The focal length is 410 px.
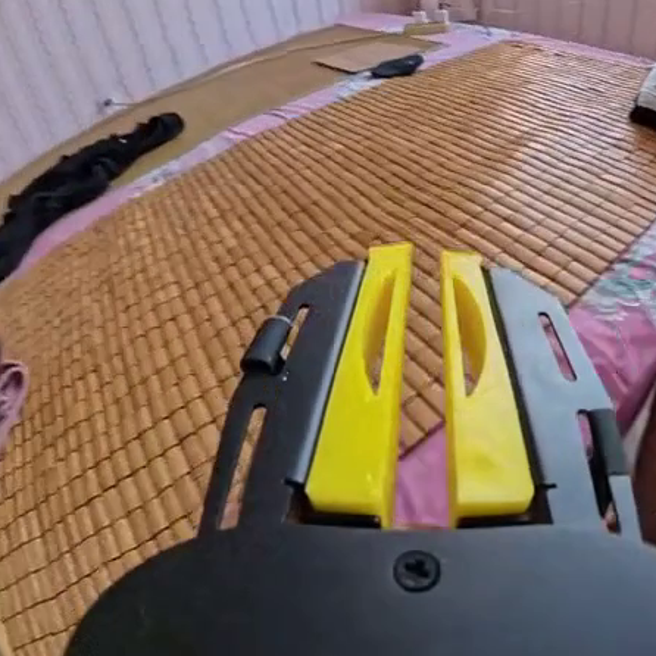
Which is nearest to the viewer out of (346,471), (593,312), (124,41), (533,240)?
(346,471)

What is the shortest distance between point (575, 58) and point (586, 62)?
47 mm

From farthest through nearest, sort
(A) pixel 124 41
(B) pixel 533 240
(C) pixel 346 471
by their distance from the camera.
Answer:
(A) pixel 124 41, (B) pixel 533 240, (C) pixel 346 471

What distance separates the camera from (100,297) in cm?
70.9

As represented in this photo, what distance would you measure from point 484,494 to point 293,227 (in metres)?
0.66

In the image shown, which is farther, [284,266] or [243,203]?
[243,203]

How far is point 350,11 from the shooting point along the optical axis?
182.3 centimetres

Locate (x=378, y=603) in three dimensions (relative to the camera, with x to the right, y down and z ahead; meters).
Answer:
(0.005, 0.037, 0.050)

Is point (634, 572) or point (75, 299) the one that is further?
point (75, 299)

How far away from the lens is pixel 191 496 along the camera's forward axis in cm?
43.1

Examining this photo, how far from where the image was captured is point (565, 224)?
0.51m

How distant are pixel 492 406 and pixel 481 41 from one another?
1.53 meters

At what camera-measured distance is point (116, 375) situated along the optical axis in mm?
578

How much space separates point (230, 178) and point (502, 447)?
0.90 metres

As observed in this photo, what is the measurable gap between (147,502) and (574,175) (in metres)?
0.77

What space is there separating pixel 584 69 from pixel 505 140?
0.51 meters

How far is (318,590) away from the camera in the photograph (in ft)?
0.17

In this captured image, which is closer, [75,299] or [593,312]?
[593,312]

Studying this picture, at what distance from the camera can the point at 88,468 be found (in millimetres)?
487

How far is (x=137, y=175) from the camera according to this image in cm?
103.5

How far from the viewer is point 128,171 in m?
1.08

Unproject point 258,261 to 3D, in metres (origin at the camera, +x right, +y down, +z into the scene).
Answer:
(-0.112, -0.102, 0.655)

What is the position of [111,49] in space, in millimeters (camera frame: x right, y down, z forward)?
(-1050, -1142, 1476)
